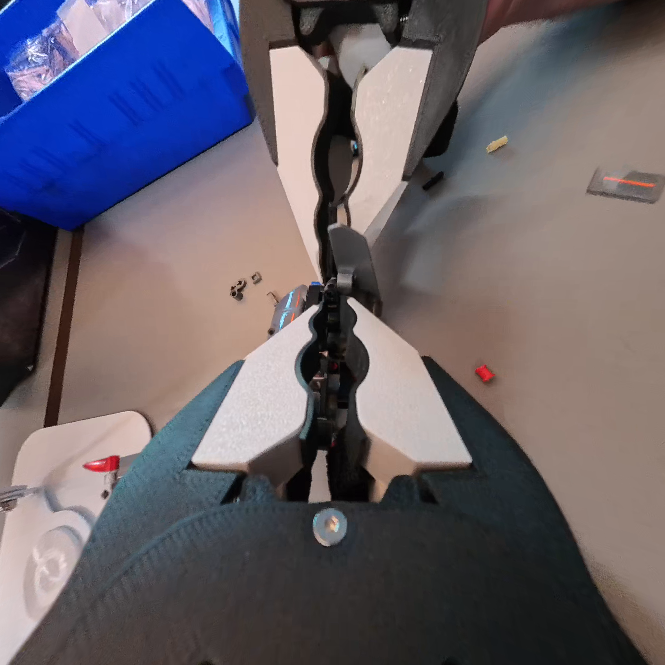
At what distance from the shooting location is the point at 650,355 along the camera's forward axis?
0.465 ft

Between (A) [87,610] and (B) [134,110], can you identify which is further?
(B) [134,110]

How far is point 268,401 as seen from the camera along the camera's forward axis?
0.257 feet

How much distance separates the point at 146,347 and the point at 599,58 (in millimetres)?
407

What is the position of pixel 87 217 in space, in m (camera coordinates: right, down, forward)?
(-0.290, -0.136, 0.330)

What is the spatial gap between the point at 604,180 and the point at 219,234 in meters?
0.28

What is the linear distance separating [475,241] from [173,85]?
275 mm

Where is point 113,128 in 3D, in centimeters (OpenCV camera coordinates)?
(-19.7, -18.3, 25.1)

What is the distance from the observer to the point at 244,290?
23.6cm

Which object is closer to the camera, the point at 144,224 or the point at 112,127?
the point at 112,127

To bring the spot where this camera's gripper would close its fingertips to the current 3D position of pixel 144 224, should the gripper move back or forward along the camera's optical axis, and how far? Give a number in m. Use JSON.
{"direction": "forward", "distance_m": 0.148}

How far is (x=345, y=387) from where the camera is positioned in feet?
0.44

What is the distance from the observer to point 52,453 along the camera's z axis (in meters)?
0.26

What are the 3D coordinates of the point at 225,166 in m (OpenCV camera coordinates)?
(-0.108, -0.167, 0.281)

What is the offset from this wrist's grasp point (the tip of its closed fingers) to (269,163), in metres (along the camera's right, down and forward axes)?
(-0.060, -0.143, 0.111)

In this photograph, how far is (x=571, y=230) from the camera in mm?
167

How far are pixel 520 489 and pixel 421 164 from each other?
223 mm

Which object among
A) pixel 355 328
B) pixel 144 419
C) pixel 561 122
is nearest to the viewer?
pixel 355 328

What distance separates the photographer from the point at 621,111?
174mm

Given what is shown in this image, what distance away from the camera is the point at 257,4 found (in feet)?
0.34

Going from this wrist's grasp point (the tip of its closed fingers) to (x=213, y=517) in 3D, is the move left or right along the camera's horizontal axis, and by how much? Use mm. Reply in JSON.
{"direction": "left", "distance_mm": 22}

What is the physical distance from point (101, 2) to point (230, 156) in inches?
8.51

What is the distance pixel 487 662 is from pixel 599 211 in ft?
0.72

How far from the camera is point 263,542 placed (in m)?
0.05

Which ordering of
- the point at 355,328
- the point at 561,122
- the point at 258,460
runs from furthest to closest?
the point at 561,122
the point at 355,328
the point at 258,460

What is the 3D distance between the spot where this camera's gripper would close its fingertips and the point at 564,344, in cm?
13.0

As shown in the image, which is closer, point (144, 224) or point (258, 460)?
point (258, 460)
